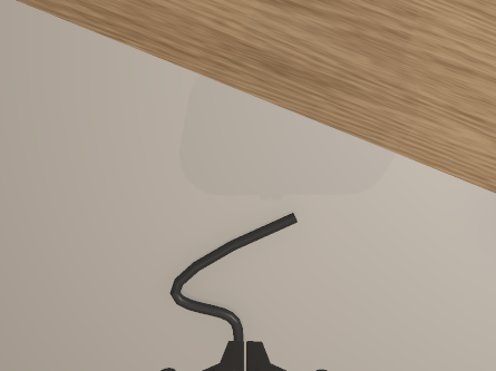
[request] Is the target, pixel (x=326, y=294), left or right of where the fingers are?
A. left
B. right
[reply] B
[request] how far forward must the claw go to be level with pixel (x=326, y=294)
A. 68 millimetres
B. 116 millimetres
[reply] B
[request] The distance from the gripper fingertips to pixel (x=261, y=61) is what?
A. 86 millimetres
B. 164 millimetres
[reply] B
